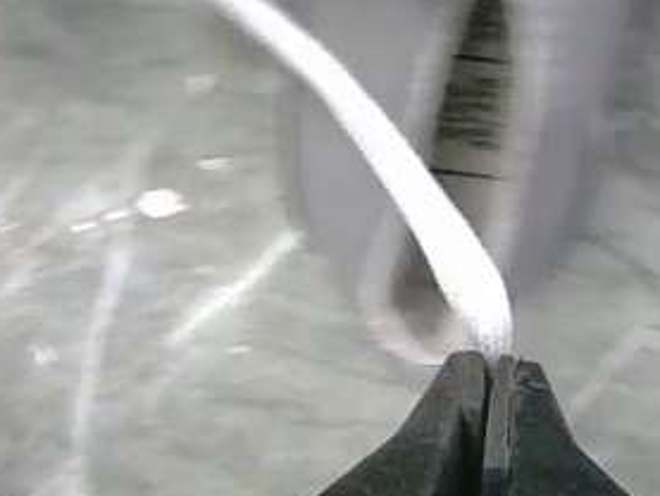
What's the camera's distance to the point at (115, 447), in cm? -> Maybe 26.0 centimetres.
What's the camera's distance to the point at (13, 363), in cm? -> Maybe 25.9 centimetres.
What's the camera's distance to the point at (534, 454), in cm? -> Maybe 10.4 centimetres.
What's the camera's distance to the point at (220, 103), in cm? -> Maybe 23.7 centimetres.
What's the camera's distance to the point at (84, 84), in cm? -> Maybe 24.1 centimetres.
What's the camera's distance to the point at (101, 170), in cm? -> Maybe 24.5 centimetres.
